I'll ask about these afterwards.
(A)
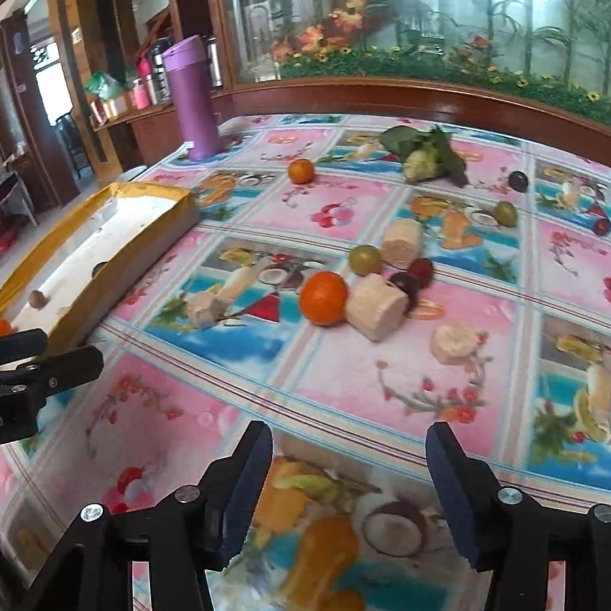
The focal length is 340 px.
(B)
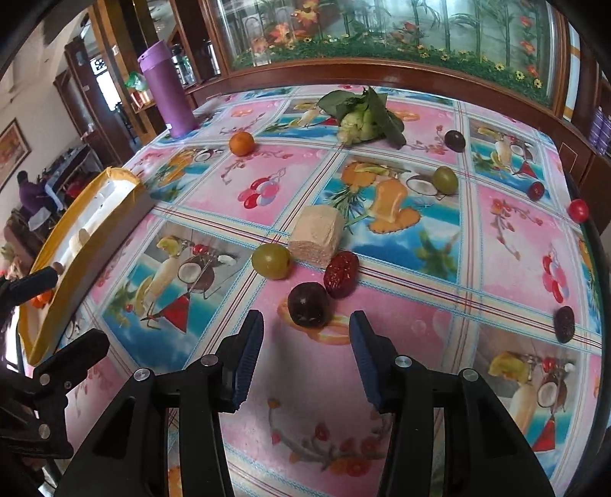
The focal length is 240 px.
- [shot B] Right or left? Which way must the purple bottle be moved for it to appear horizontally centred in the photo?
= right
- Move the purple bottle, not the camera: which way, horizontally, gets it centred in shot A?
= right
